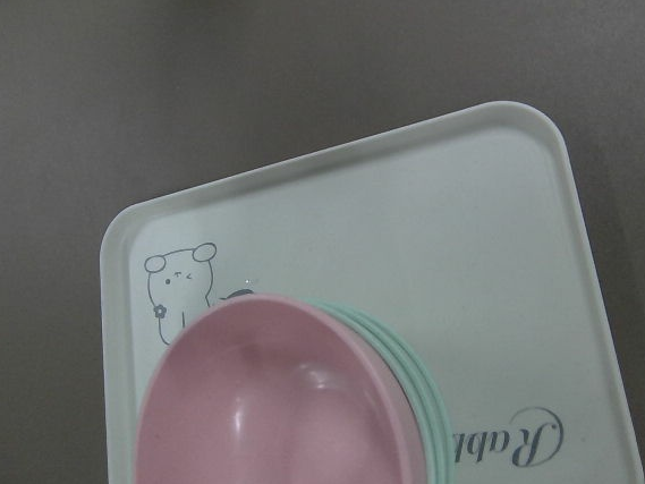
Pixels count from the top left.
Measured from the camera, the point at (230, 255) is 34.4 cm away.
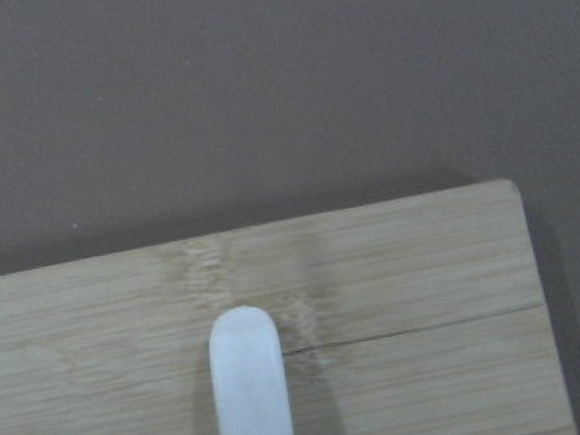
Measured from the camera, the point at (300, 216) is 17.9 cm away.
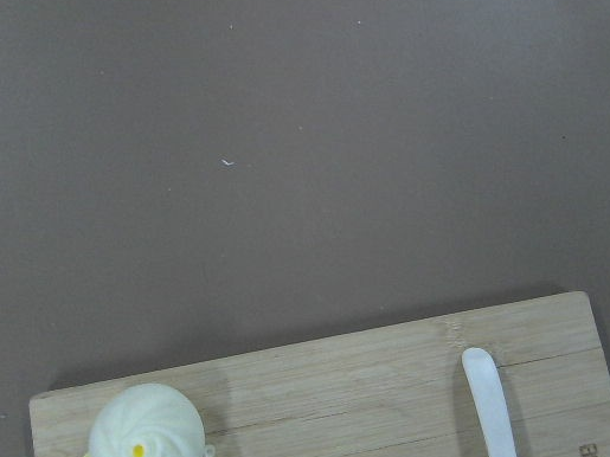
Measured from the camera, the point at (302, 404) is 31.7 cm away.
